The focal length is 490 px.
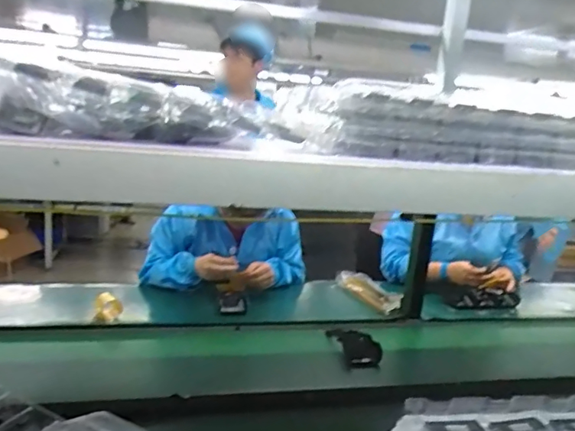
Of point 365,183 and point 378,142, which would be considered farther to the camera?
point 378,142

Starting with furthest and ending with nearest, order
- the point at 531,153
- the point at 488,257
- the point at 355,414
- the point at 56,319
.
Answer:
the point at 488,257 → the point at 56,319 → the point at 355,414 → the point at 531,153

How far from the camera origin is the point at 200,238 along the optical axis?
1.440 meters

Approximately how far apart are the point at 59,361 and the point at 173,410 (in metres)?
0.333

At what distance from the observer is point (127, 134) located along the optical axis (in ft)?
1.952

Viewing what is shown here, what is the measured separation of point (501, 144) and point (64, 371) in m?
0.916

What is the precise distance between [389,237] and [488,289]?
366mm

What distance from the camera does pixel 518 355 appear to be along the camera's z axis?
128.2 centimetres

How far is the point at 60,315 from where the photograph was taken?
1.199m

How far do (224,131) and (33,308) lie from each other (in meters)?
0.893

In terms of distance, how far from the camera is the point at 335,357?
110.4 centimetres

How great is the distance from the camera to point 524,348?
1.311m

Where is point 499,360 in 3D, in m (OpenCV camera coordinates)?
(0.527, 0.361, 1.248)

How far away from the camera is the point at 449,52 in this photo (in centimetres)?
122.2

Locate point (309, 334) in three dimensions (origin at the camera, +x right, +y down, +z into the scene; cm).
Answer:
(5.4, 29.6, 123.1)

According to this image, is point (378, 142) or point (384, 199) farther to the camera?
point (378, 142)

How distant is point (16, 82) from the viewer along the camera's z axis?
1.717 feet

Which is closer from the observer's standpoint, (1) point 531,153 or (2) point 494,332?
(1) point 531,153

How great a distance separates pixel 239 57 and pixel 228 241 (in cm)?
106.4

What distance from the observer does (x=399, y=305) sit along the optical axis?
1.355 metres

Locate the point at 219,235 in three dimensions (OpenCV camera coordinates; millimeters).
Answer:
(-202, 60, 1442)

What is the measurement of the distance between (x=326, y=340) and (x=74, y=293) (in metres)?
0.693

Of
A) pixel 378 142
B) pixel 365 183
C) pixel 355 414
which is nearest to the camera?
pixel 365 183
